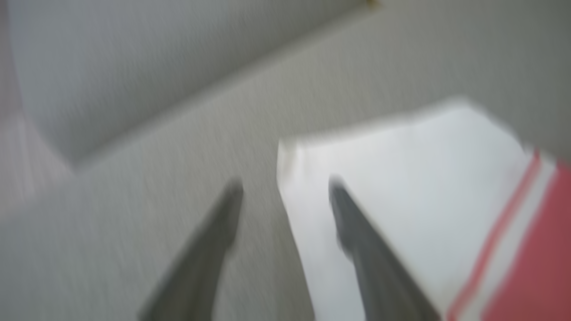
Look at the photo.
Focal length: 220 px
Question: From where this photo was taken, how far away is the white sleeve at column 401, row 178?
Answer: 0.127 meters.

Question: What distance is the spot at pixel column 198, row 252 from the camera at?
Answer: 0.068 meters.

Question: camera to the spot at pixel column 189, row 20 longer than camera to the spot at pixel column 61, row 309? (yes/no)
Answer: Yes.

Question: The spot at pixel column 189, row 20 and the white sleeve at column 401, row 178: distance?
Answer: 0.301 meters.

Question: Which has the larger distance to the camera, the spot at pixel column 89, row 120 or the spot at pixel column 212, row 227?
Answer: The spot at pixel column 89, row 120.

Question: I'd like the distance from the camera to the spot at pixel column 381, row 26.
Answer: 0.203 meters.

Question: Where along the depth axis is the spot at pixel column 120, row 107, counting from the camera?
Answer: 0.256 meters.

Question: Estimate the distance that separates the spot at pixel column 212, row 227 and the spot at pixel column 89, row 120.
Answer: 0.279 meters.

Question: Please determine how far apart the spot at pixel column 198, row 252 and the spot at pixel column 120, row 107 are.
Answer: 0.274 meters.

